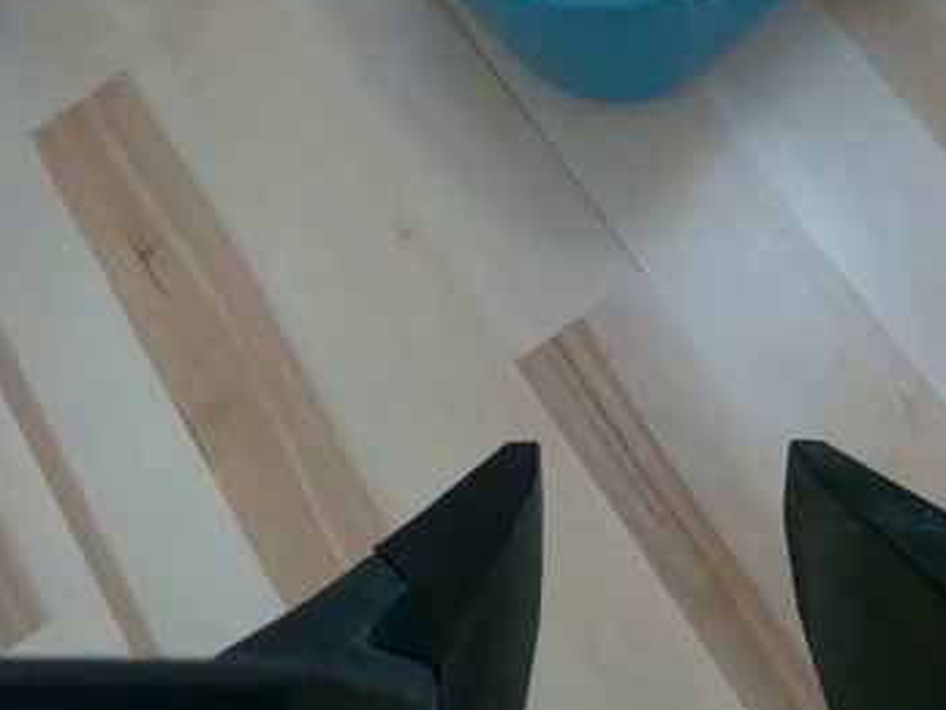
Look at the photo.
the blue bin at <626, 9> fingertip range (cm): 12.0
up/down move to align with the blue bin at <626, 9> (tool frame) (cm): up 5.5
